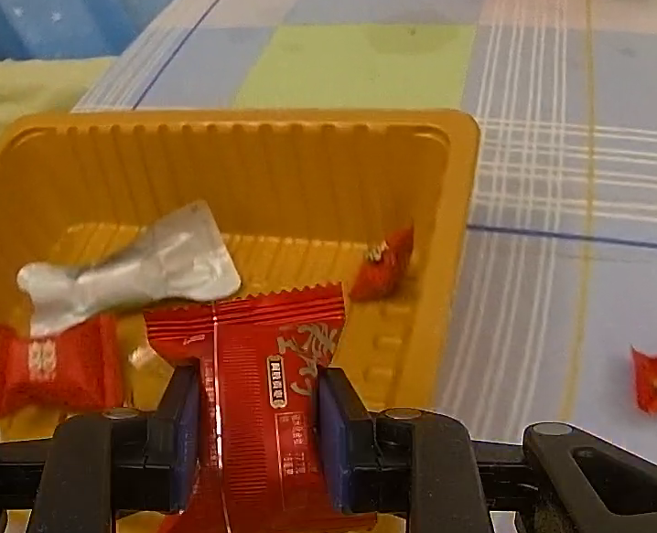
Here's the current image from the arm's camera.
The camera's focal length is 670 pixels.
<question>The spot at <475, 283> is less than 20 centimetres from camera, true? Write 1 for yes and 0 for no.</question>
<answer>0</answer>
<question>I'd like to know the distance between the spot at <475, 283> and the spot at <642, 136>.</question>
<answer>I'd say 13.4 centimetres.</answer>
<question>What's the depth to the spot at <567, 328>?</question>
<answer>About 28.9 centimetres.</answer>
<question>How far is the spot at <255, 69> from the spot at <274, 165>?</question>
<answer>Somewhere around 16.0 centimetres.</answer>
<question>The spot at <274, 165> is how far from the camera?</question>
<answer>Close to 33.0 centimetres.</answer>
<question>In this image, is the spot at <137, 121> over 20 centimetres away from the camera? Write 1 for yes and 0 for no.</question>
<answer>1</answer>
<question>Distance of the spot at <642, 136> from the lens?</question>
<answer>Approximately 34.5 centimetres.</answer>
